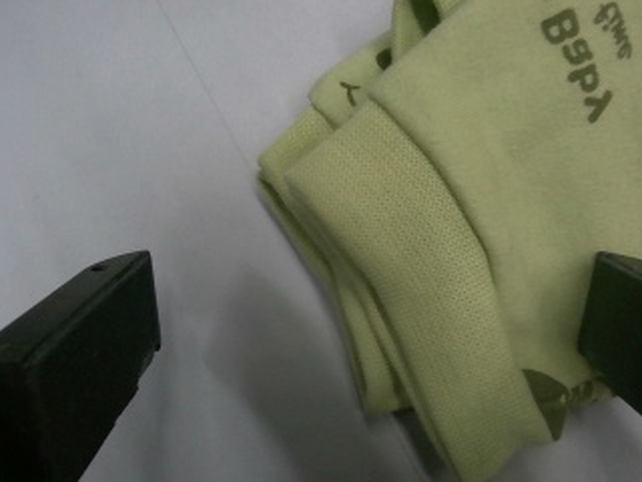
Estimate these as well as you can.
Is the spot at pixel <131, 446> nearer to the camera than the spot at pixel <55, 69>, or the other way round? the spot at pixel <131, 446>
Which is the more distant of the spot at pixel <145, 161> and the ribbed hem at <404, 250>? the spot at pixel <145, 161>
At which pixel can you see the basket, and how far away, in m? basket not found
